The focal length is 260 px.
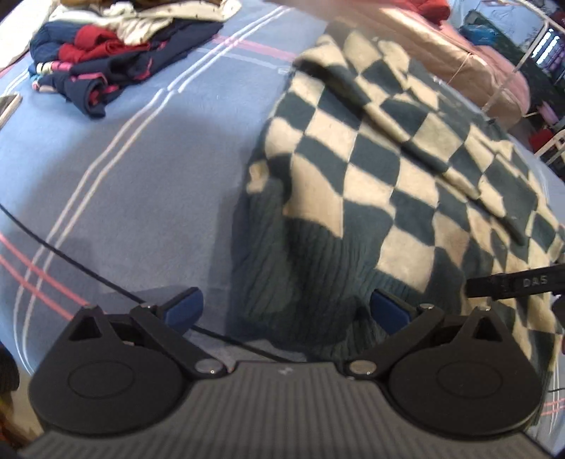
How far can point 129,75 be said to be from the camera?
0.732 ft

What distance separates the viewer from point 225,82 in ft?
0.87

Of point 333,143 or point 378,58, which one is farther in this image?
point 378,58

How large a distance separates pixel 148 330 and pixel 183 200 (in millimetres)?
138

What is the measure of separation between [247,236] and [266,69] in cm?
23.5

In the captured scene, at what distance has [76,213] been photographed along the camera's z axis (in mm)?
168

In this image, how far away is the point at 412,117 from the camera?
26.0 centimetres

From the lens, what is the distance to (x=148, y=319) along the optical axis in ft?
0.26

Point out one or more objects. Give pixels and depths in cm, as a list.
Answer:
- blue striped bed (117,184): 18.7 cm

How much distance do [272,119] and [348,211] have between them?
0.362 feet

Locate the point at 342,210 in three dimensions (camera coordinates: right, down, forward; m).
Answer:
(0.043, -0.014, 0.194)

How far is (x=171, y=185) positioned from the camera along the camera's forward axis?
198 millimetres

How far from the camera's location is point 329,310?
0.511 feet

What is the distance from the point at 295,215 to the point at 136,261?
0.12 meters

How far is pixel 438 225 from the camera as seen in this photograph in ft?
0.73

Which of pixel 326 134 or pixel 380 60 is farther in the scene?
pixel 380 60

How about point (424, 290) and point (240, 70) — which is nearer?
point (424, 290)

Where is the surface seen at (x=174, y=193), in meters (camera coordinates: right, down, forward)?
(-0.088, -0.028, 0.195)
